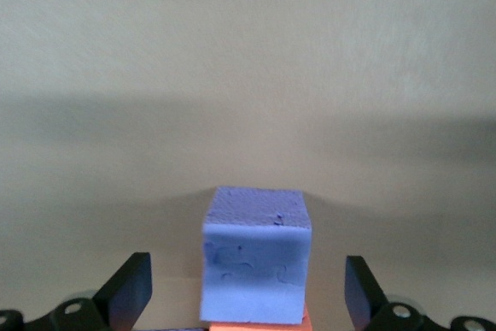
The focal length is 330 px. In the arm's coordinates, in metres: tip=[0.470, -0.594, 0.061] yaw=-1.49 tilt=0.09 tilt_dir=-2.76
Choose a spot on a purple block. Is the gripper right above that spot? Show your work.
Purple block: at (255, 257)
Going straight down, the gripper lands at: (249, 267)
Offset right in the picture ≈ 0.002 m
Offset up in the picture ≈ 0.006 m
Picture right, in the arm's axes = (cos(yaw), sin(yaw)) = (cos(-1.49), sin(-1.49)) = (0.081, -0.997)
Picture up, in the arm's axes = (-sin(yaw), cos(yaw)) = (0.997, 0.081)
Move = offset right × picture right + offset up × picture up = 0.002 × (0.081, -0.997) + 0.006 × (0.997, 0.081) = (0.006, -0.002) m
New position = tip + move = (0.470, -0.594) + (0.006, -0.002) = (0.476, -0.596) m
Length of the move = √(0.006² + (-0.002)²) = 0.006 m
Lined up (within 0.02 m)? 0.006 < 0.02, so yes
